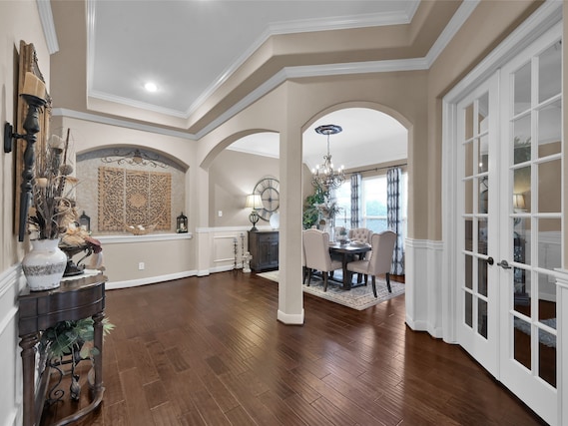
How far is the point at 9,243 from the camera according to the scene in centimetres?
134

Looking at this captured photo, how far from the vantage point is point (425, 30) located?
2.26 m

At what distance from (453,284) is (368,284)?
6.91 ft

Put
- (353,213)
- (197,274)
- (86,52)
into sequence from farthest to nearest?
(353,213) > (197,274) > (86,52)

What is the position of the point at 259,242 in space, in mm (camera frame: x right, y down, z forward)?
(-552, 663, 5698)

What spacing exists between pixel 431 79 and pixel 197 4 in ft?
7.75

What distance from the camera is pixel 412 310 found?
9.03 feet

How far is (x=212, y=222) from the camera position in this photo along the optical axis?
5.62m

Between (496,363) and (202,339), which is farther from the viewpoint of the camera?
(202,339)

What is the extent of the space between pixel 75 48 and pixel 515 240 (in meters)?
4.15

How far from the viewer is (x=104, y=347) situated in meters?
2.48

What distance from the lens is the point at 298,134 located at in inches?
115

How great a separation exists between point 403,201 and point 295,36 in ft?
14.3

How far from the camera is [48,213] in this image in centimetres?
150

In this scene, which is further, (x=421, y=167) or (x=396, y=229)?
(x=396, y=229)

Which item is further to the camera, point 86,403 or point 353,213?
point 353,213

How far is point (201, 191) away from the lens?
17.1 ft

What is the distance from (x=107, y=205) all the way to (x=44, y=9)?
3.07m

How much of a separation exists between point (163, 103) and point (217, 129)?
952mm

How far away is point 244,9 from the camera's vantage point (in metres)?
2.35

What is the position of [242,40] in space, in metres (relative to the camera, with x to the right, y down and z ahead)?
(-0.45, -1.86, 2.78)

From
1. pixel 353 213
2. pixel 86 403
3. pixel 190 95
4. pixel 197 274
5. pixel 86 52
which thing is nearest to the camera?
pixel 86 403

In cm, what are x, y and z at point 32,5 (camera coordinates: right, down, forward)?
(-168, -139, 174)
